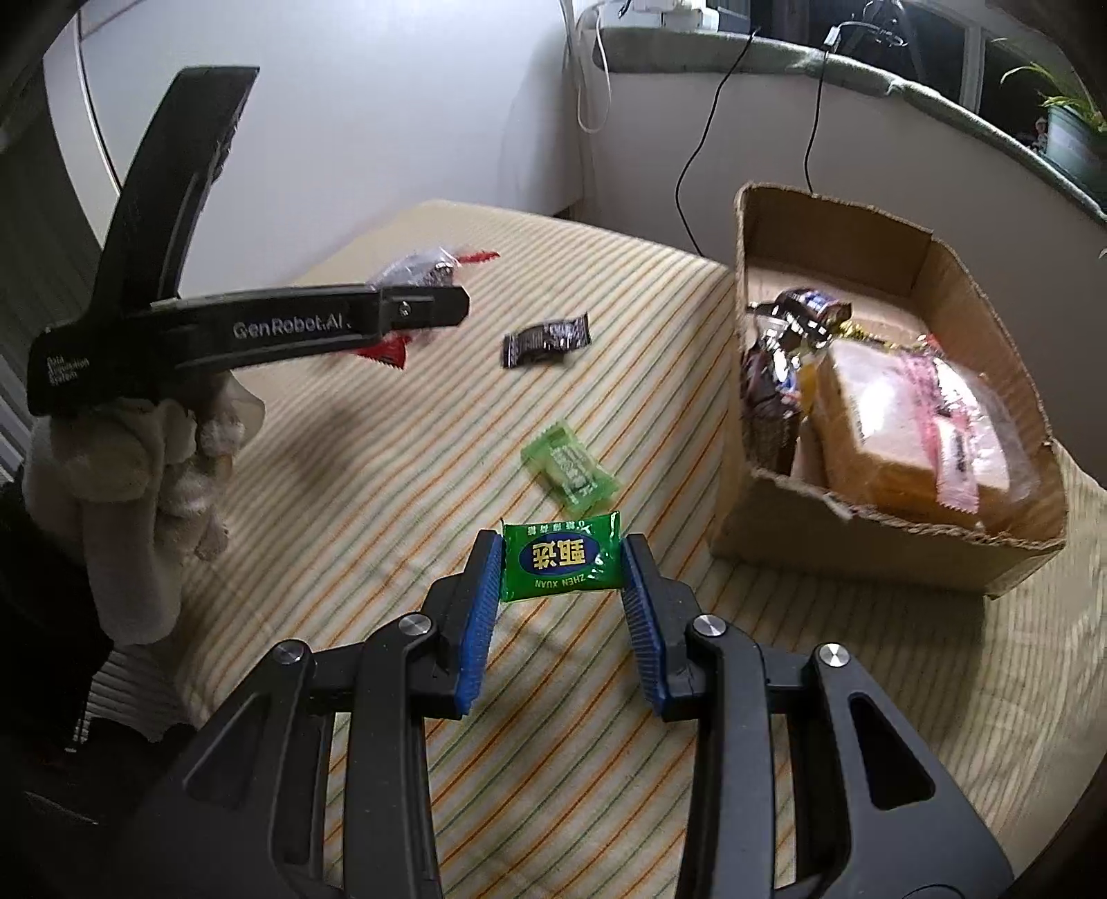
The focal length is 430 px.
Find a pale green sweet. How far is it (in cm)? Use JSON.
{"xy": [569, 467], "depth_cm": 18.6}
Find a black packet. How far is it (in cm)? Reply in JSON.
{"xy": [547, 339], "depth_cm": 23.2}
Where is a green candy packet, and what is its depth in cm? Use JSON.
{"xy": [561, 562], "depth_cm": 11.4}
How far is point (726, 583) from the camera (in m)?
0.15
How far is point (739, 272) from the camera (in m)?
0.17
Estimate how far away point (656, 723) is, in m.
0.12
